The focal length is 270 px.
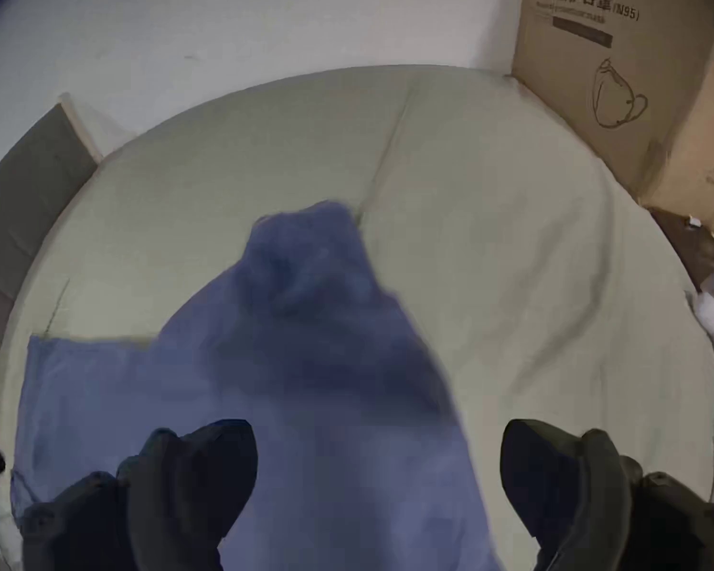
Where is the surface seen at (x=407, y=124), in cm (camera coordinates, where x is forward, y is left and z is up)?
(34.5, -6.8, 23.4)

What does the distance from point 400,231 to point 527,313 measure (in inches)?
4.90

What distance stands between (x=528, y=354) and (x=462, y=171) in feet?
0.683

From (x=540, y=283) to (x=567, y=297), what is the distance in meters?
0.027

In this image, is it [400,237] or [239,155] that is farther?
[239,155]

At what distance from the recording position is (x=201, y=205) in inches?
11.81

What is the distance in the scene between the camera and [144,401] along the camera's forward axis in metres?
0.174

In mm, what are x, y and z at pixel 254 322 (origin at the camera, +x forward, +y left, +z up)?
(194, 77, -27)

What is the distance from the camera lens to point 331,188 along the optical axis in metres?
0.275

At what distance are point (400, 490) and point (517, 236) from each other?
0.224 m

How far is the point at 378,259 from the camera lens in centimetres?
21.7

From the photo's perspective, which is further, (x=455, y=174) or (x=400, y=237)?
(x=455, y=174)

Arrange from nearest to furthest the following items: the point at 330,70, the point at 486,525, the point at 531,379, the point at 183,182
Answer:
1. the point at 486,525
2. the point at 531,379
3. the point at 183,182
4. the point at 330,70

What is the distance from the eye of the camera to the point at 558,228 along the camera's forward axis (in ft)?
0.714

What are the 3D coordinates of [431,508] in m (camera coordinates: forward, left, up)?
(0.118, -0.041, -0.130)

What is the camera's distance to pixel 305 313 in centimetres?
19.3

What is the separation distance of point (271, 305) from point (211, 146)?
38.5 cm

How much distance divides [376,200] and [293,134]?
0.216 m

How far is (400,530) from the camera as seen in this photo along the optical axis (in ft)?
0.371

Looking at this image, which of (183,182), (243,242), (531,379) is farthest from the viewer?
(183,182)

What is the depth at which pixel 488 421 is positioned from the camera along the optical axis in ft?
0.466

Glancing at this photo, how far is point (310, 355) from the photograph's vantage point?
17.5 cm
